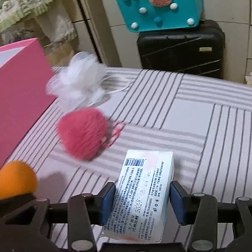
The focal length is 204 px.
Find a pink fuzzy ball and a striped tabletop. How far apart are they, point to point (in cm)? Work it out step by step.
Pink fuzzy ball: at (82, 134), depth: about 21.5 cm
Striped tabletop: at (227, 121), depth: about 23.0 cm
Difference in the image plane: about 16.9 cm
Depth difference = 23.0 - 21.5 = 1.5 cm
Total distance = sqrt(difference in the image plane^2 + depth difference^2) = sqrt(16.9^2 + 1.5^2) = 17.0 cm
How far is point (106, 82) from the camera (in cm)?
32.4
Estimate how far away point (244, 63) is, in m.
0.90
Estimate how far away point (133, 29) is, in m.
0.75
